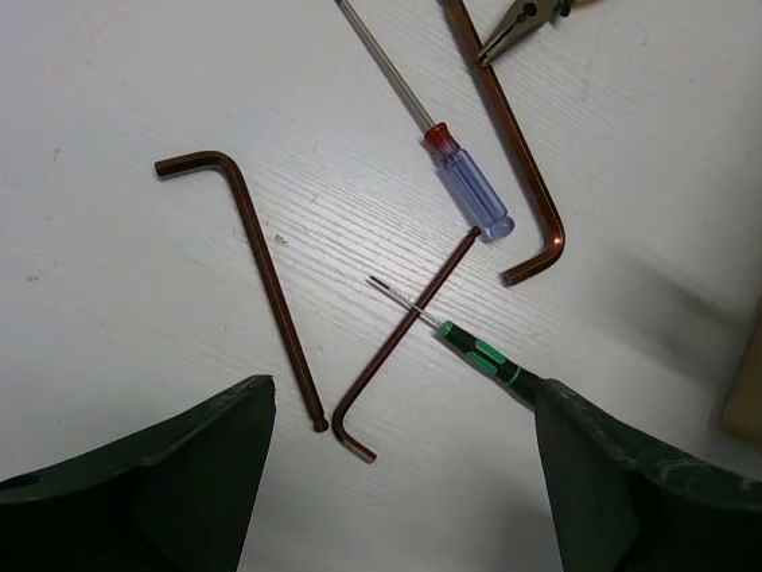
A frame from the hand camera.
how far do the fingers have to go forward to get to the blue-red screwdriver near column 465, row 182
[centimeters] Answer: 17.4 cm.
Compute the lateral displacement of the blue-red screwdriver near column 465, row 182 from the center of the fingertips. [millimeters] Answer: 29 mm to the right.
